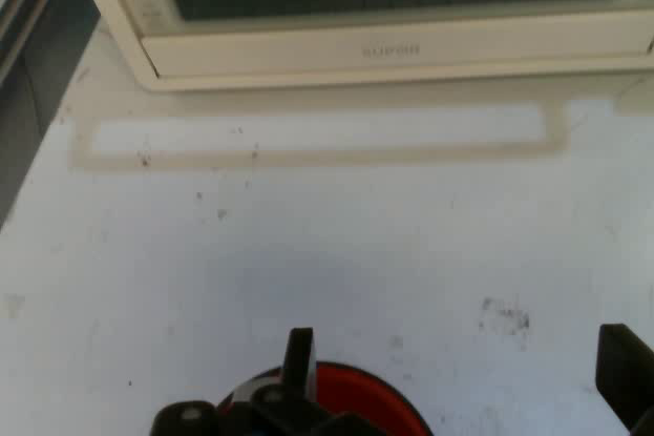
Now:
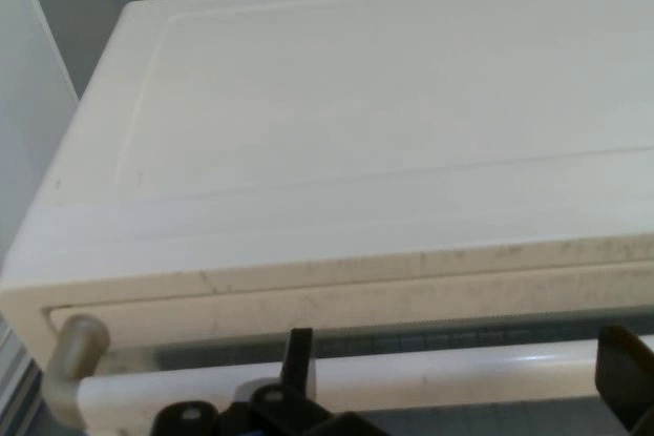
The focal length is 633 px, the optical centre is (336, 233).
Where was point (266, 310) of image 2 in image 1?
out of view
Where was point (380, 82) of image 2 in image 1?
out of view
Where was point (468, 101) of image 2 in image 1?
out of view
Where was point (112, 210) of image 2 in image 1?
out of view
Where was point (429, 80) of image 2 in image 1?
out of view
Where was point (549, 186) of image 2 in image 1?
out of view
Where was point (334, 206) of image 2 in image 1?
out of view
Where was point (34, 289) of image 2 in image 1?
out of view
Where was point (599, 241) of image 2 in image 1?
out of view
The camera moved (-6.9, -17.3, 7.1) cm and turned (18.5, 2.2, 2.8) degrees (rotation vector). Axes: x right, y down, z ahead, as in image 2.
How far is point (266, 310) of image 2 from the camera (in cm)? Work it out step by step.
In image 1: out of view, so can't triangulate
Depth: about 30.7 cm
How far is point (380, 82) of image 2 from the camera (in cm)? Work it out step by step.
In image 1: out of view, so can't triangulate
Depth: about 38.7 cm
